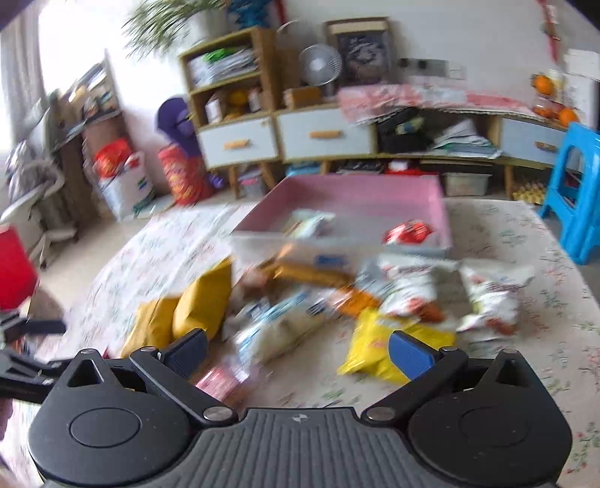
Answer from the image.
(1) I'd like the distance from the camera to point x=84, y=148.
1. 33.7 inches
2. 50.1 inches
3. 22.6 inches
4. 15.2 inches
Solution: 2. 50.1 inches
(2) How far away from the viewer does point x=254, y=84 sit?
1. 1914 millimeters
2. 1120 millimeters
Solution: 2. 1120 millimeters
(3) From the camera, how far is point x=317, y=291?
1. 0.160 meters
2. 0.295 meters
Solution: 2. 0.295 meters
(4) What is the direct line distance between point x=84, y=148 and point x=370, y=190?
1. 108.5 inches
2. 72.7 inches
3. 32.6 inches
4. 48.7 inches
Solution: 2. 72.7 inches
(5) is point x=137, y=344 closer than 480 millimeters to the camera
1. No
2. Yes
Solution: 2. Yes
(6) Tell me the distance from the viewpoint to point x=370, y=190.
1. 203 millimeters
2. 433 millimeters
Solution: 2. 433 millimeters
